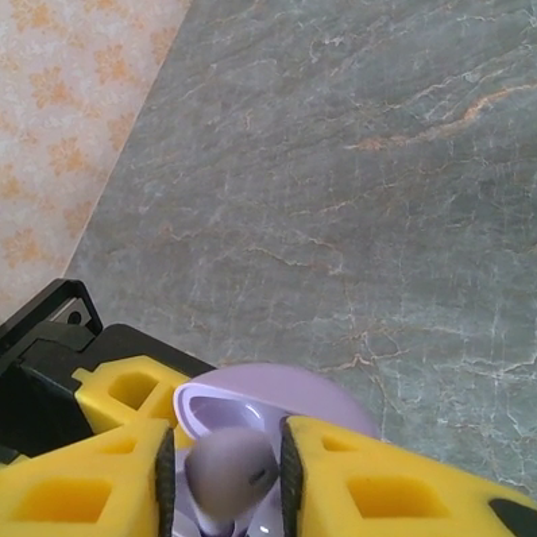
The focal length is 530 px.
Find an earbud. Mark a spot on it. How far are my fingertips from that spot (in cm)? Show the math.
Where the fingertips would meet: at (228, 442), depth ≈ 9.3 cm
Earbud: at (231, 467), depth ≈ 8.7 cm
Ahead = object depth - fingertip depth = 8.7 - 9.3 = -0.6 cm
Right of the fingertips ≈ 0.0 cm
Down from the fingertips ≈ 0.2 cm
Total distance = √(ahead² + right² + down²) = √((-0.6)² + 0.0² + 0.2²) = 0.6 cm
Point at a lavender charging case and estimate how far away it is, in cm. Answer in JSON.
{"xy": [252, 396], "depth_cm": 10.7}
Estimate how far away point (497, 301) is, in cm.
29.8
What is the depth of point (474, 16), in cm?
37.6
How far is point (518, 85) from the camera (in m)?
0.333
